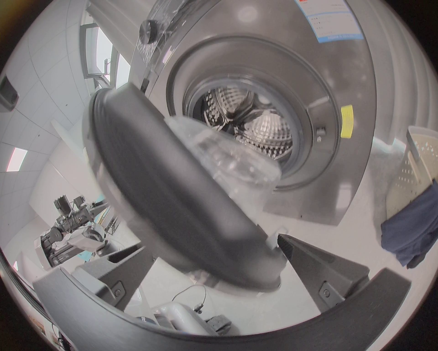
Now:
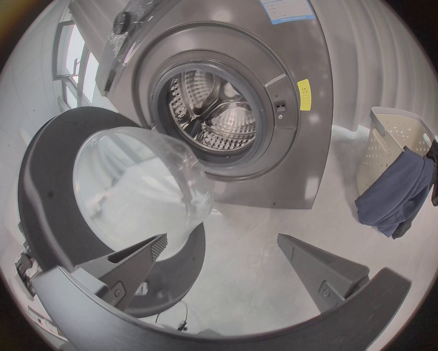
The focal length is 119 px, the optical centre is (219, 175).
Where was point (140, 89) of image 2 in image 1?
[175, 99]
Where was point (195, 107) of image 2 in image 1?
[228, 111]
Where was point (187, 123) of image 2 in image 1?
[220, 126]
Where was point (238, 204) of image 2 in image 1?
[265, 211]
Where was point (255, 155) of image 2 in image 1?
[289, 171]
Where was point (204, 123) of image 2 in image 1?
[236, 127]
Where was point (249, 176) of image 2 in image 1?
[280, 189]
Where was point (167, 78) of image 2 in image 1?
[202, 92]
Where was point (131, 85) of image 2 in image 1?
[165, 95]
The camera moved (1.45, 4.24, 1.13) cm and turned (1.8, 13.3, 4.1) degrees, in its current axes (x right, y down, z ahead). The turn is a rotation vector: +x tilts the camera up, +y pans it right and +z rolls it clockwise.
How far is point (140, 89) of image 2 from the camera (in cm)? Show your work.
Match in image 1: (175, 99)
Lens distortion: too large to triangulate
Estimated depth ~ 24.2 cm
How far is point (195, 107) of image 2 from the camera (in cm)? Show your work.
Match in image 1: (228, 111)
Lens distortion: too large to triangulate
Estimated depth ~ 58.2 cm
